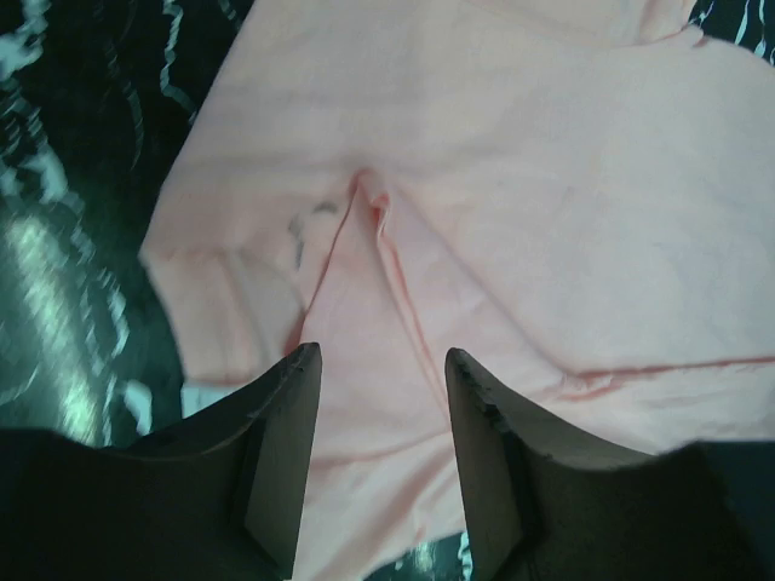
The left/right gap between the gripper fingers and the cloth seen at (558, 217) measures 10.1 cm right.
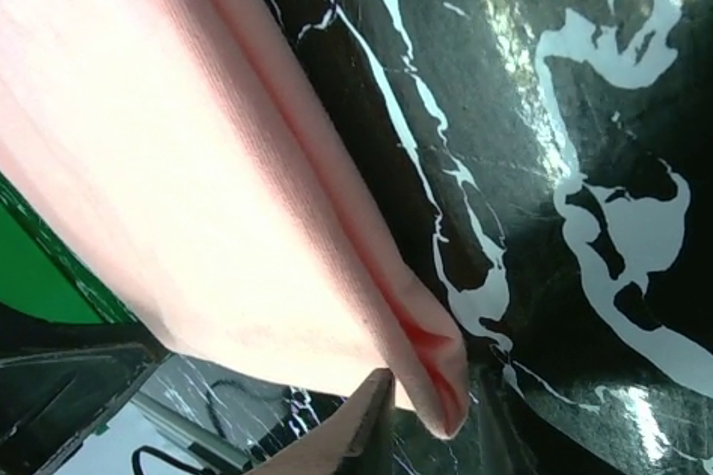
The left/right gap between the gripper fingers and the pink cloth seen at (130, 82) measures 7.1 cm left.
